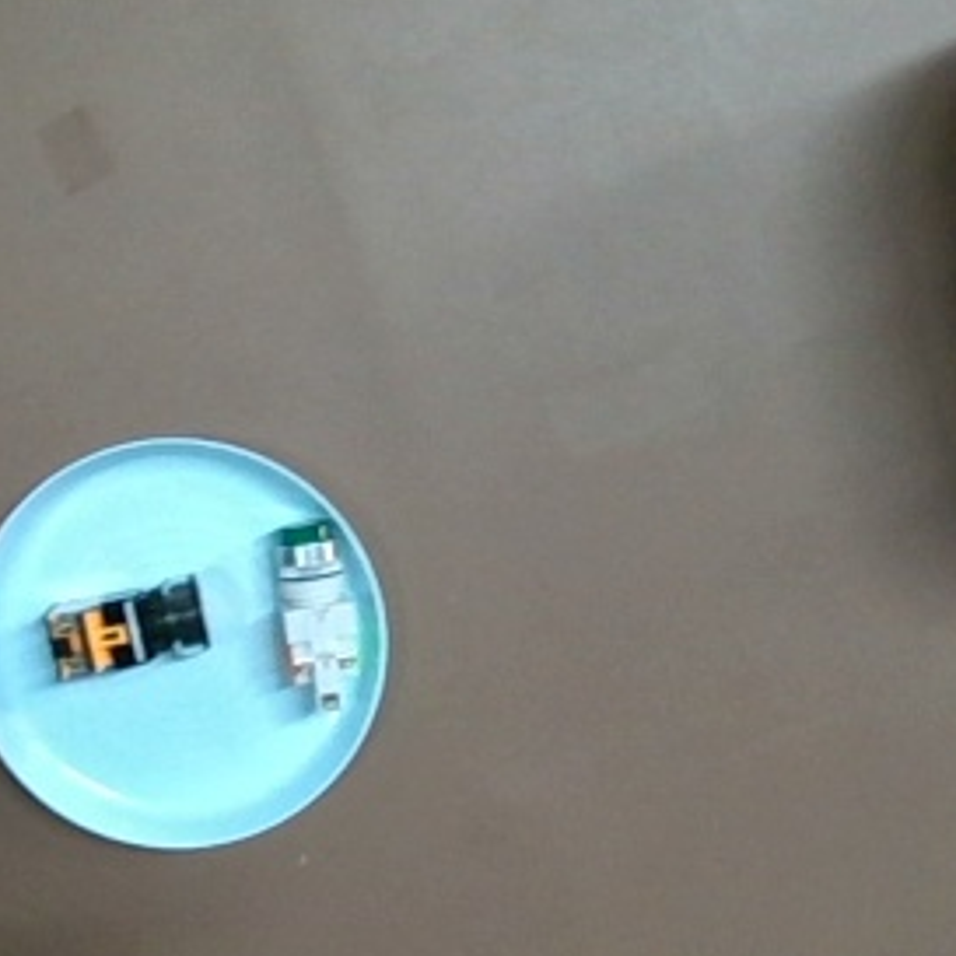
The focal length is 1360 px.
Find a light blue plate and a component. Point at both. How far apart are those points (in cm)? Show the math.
Light blue plate: pixel (197, 751), depth ≈ 61.8 cm
Component: pixel (316, 590), depth ≈ 57.8 cm
Difference across the image ≈ 8.9 cm
Depth difference = 61.8 − 57.8 = 4.0 cm
Straight-line distance = √(difference across the image² + depth difference²) = √(8.9² + 4.0²) = 9.8 cm
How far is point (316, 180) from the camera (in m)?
0.570
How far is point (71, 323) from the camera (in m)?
0.577
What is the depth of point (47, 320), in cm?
57.6
